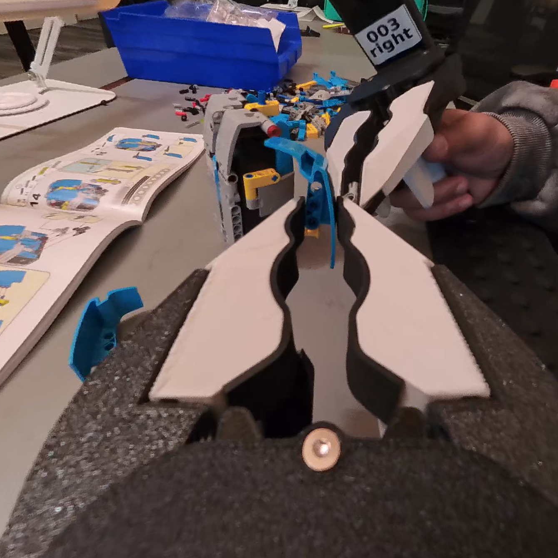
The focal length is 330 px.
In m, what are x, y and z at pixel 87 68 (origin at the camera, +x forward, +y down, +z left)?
(0.645, -0.405, 0.356)

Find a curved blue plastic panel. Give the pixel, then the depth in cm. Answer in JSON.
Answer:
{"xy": [318, 179], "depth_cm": 12.5}

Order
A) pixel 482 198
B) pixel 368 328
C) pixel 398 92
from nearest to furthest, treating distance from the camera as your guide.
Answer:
pixel 368 328 < pixel 398 92 < pixel 482 198

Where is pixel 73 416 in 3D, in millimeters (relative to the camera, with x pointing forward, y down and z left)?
(70, 23, 35)

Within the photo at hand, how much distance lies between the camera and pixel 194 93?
0.552 meters

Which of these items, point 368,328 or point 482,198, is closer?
point 368,328

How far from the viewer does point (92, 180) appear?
1.092ft

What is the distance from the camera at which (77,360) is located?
197 millimetres

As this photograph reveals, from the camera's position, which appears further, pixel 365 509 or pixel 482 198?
pixel 482 198

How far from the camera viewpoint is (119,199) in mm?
315

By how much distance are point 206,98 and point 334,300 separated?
17.61 inches

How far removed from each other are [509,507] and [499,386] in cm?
2.2

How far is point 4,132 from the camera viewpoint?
1.418 ft

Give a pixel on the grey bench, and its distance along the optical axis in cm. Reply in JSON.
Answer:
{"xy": [169, 248], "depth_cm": 28.8}

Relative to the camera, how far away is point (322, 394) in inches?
7.83

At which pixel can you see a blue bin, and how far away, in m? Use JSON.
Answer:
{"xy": [203, 45], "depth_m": 0.522}

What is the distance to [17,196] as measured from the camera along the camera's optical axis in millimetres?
325

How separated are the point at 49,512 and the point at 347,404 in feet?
0.517

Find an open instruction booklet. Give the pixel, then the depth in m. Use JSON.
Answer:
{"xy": [57, 222], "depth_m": 0.284}

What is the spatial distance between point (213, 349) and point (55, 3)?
525 millimetres

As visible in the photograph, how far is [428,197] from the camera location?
0.611 feet
